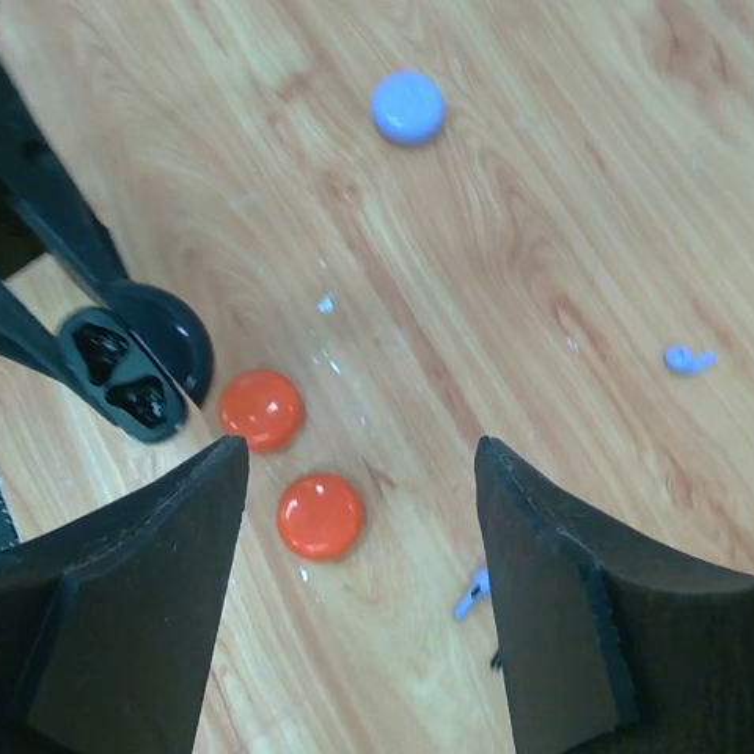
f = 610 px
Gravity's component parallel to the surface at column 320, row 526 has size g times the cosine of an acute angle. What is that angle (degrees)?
90

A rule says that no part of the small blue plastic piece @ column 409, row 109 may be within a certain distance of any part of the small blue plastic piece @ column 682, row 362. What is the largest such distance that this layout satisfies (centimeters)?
20.7

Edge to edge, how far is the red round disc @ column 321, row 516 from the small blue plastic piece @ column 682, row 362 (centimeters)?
21.0

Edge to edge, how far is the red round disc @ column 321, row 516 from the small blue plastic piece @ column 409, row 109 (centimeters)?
22.5

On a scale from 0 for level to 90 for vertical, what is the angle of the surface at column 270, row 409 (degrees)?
5

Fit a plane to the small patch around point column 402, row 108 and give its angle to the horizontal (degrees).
3

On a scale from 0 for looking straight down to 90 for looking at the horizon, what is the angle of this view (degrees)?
14

